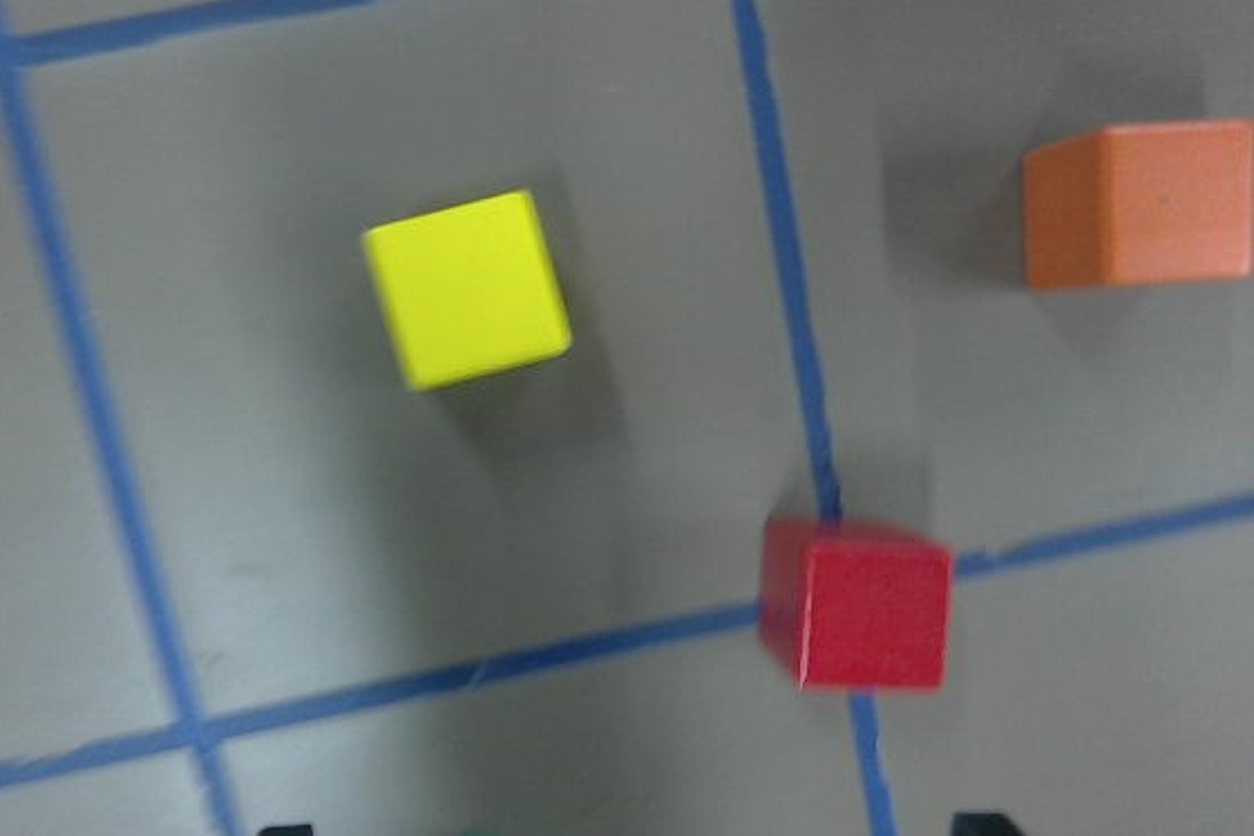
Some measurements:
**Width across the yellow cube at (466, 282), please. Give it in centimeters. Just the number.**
5.1

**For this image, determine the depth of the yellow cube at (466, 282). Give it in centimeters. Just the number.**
30.9

